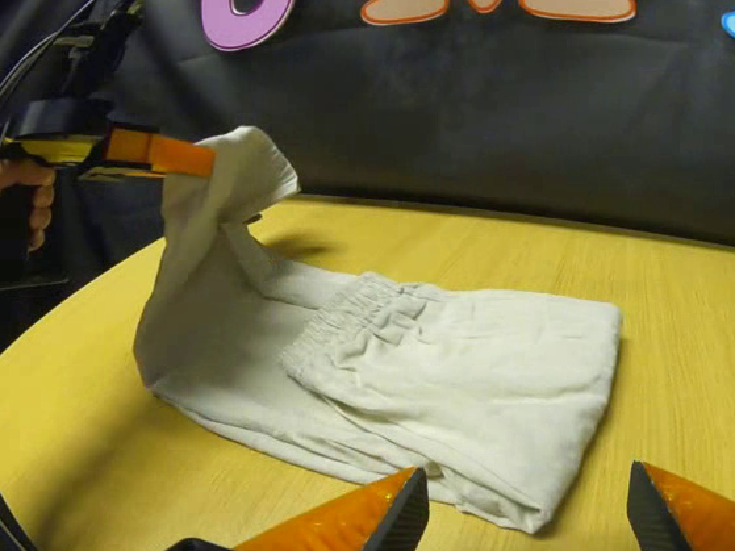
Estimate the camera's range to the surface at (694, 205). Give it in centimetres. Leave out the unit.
44.2
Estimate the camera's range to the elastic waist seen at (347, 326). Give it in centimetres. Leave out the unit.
35.2
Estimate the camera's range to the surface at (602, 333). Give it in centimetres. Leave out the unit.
28.8
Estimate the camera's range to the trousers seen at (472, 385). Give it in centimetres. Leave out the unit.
27.2
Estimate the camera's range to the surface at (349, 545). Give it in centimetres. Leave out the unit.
9.2
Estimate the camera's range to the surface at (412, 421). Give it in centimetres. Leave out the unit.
25.9
